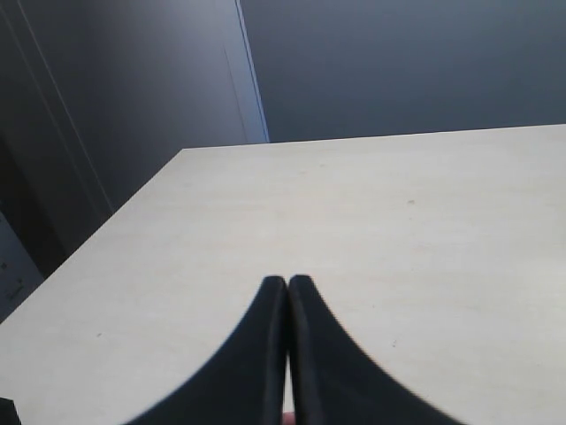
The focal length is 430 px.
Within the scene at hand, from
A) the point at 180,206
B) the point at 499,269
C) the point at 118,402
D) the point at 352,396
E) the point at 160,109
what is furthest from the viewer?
the point at 160,109

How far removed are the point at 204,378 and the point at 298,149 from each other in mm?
663

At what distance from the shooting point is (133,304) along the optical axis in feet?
1.446

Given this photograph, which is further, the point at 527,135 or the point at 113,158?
the point at 113,158

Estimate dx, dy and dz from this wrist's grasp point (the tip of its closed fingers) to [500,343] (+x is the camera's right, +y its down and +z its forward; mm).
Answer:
(164, 82, 212)

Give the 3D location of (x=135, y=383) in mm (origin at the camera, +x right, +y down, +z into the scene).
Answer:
(-117, 153, 353)

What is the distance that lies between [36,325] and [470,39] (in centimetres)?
88.4

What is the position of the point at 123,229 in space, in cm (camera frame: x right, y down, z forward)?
(-21.1, 4.9, 58.3)

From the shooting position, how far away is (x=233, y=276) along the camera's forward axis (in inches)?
17.88

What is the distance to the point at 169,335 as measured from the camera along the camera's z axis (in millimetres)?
395

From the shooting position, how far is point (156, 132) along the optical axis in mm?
1220

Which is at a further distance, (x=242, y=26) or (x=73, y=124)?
(x=73, y=124)

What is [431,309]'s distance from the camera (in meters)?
0.372

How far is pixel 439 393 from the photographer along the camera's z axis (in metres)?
0.304

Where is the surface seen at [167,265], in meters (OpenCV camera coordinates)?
(-0.129, 0.082, 0.493)

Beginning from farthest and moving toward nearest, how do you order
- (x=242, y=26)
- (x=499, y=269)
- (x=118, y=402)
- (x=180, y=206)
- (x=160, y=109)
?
(x=160, y=109) > (x=242, y=26) > (x=180, y=206) > (x=499, y=269) > (x=118, y=402)

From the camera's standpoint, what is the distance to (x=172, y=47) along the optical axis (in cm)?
105.6

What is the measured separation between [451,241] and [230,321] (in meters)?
0.237

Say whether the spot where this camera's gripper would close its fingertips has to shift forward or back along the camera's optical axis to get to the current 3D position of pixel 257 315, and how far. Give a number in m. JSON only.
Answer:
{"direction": "back", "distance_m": 0.027}

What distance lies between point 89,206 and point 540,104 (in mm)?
1308

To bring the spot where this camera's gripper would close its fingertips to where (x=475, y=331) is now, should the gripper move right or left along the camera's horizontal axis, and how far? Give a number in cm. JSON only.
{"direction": "right", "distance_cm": 15.1}

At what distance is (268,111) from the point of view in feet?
3.509

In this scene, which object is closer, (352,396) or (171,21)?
(352,396)

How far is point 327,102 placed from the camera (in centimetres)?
101.4

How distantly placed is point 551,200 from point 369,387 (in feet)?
1.663

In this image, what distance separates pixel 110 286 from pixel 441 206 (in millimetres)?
383

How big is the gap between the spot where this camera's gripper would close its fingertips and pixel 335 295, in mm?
296
